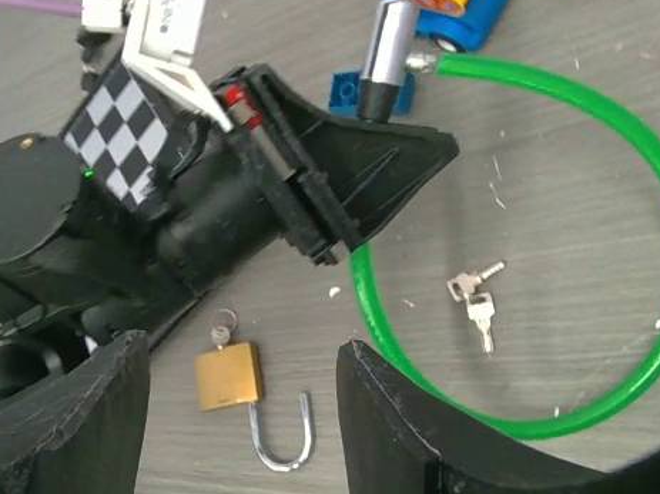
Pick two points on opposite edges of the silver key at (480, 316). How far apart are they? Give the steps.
Real size ≈ 3.9 cm
Opposite edges: (478, 294), (485, 350)
Size in pixels = √((485 - 478)² + (350 - 294)²) = 56 px
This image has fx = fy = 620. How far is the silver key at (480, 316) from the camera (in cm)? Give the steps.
Depth = focal length × real size / size in pixels = 620 × 3.9 / 56 = 43.2 cm
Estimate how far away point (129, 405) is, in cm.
12.2
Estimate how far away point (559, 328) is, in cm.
39.3
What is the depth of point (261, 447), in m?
0.516
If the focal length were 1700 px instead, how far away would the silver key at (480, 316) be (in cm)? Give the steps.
Depth = focal length × real size / size in pixels = 1700 × 3.9 / 56 = 118.4 cm
